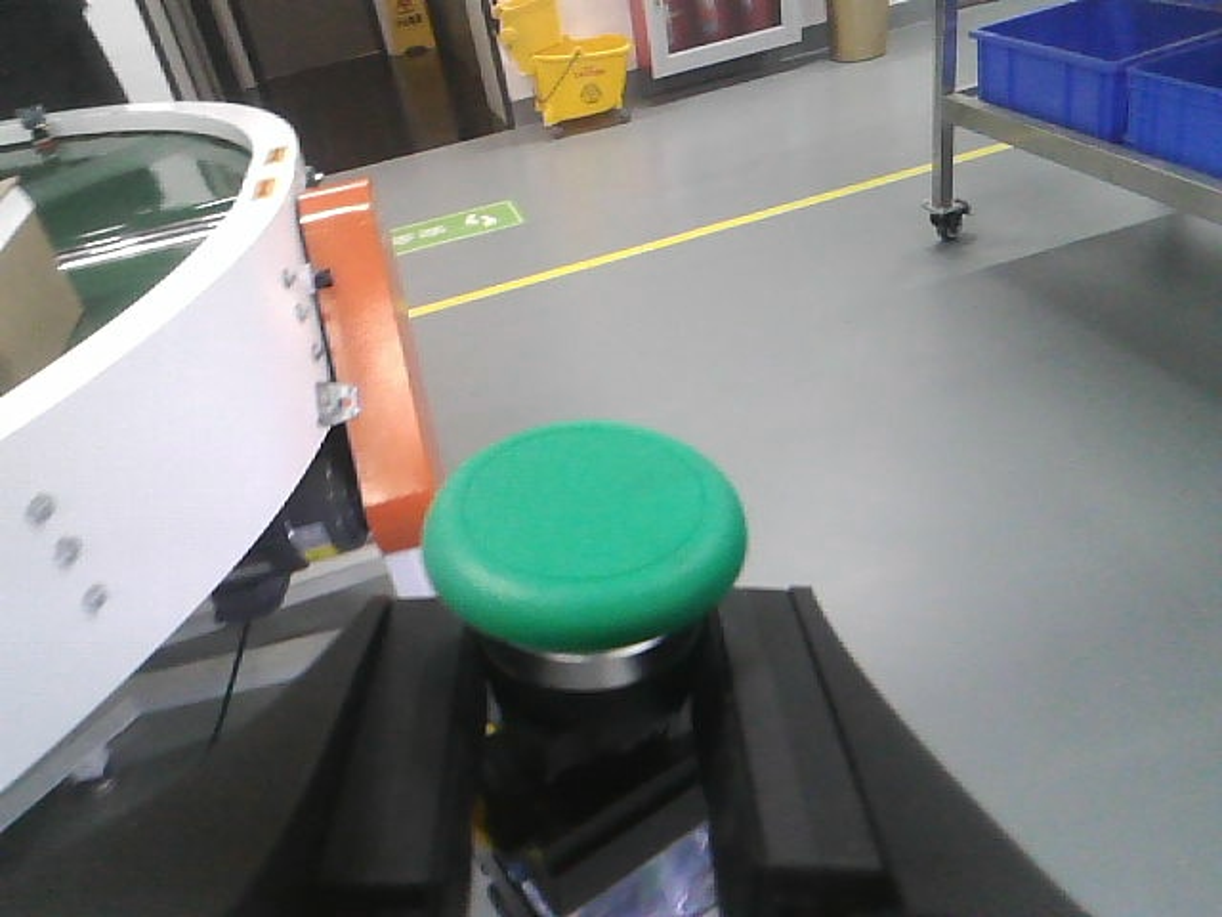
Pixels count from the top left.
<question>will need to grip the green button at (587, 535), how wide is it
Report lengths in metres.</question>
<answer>Approx. 0.03 metres</answer>
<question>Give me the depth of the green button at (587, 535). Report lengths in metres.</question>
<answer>Approx. 0.10 metres</answer>
